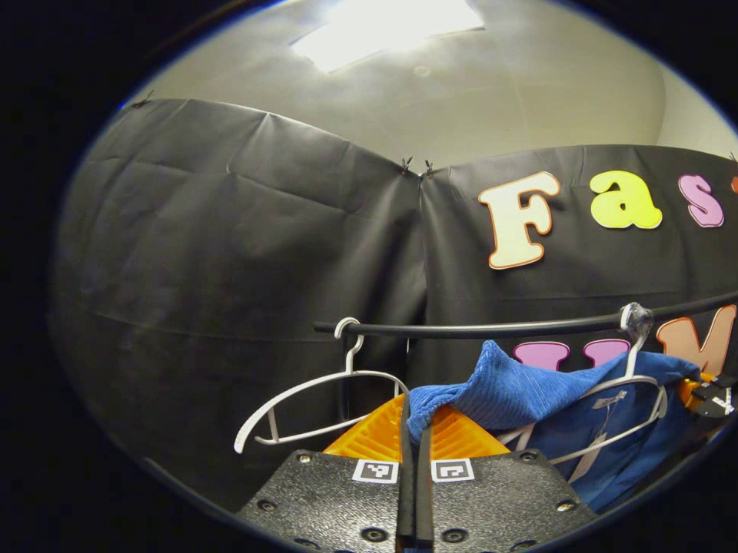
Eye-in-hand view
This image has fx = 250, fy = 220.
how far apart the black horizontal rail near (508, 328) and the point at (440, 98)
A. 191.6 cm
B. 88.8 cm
A
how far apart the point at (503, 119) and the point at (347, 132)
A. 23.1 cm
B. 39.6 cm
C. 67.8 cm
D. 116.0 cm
D
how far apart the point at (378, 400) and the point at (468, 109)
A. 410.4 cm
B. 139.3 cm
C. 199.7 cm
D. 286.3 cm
C
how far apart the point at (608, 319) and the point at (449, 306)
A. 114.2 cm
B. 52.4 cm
B
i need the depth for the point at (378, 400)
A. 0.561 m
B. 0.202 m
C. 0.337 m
A
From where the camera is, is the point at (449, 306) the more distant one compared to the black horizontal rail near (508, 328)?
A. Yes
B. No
A
